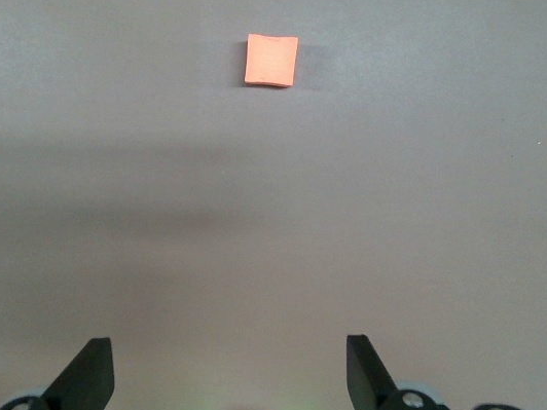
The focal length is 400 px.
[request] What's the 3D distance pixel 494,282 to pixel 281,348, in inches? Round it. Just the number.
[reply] 14
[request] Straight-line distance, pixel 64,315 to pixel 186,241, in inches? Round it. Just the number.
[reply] 10
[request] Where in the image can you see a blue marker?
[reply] not in the image
